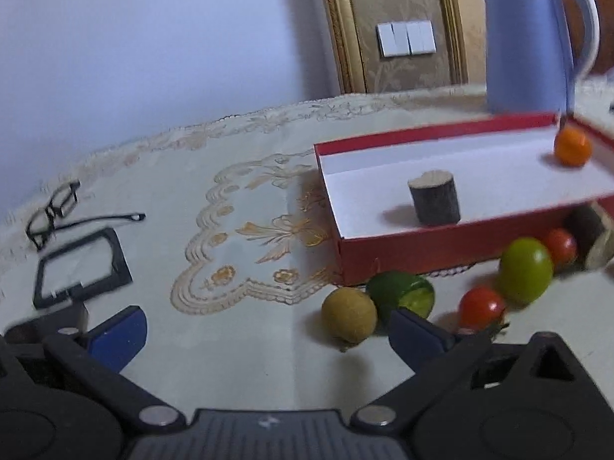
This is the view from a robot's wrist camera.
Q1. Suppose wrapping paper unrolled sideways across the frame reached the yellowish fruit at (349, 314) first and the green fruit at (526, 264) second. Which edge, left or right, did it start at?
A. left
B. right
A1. A

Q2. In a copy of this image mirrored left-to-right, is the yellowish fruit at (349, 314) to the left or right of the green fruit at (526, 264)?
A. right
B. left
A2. A

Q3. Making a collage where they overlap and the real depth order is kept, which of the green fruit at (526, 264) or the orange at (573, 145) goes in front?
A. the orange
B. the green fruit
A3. B

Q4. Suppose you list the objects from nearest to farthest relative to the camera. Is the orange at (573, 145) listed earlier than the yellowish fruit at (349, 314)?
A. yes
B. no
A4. B

